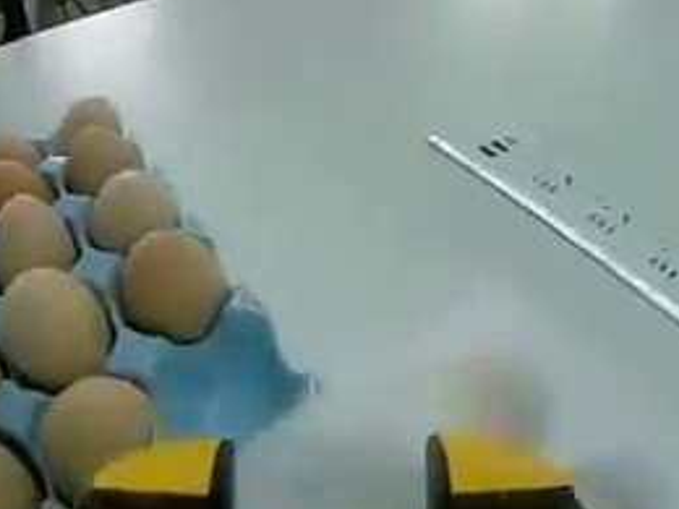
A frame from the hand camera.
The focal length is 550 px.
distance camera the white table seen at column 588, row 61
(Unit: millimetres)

407 millimetres

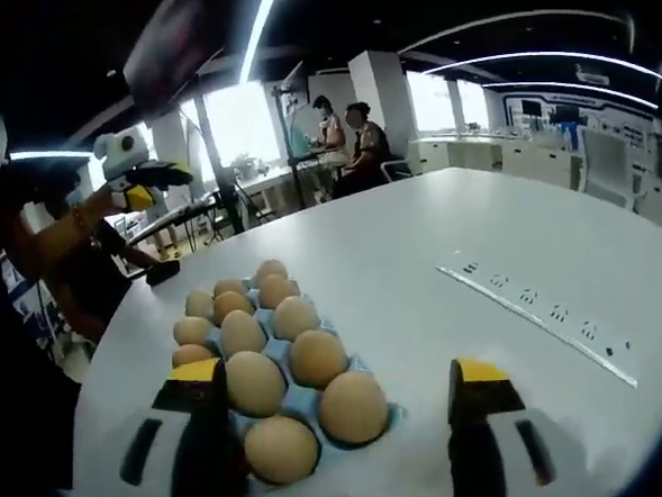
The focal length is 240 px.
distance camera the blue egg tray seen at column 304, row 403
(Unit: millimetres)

117 millimetres

